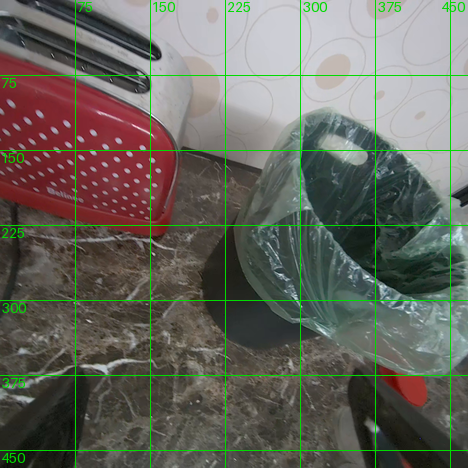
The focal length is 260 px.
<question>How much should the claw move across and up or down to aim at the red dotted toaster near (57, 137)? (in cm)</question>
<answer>16.2 cm left; 5.0 cm up</answer>
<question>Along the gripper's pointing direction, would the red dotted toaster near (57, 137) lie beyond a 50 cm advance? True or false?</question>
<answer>False</answer>
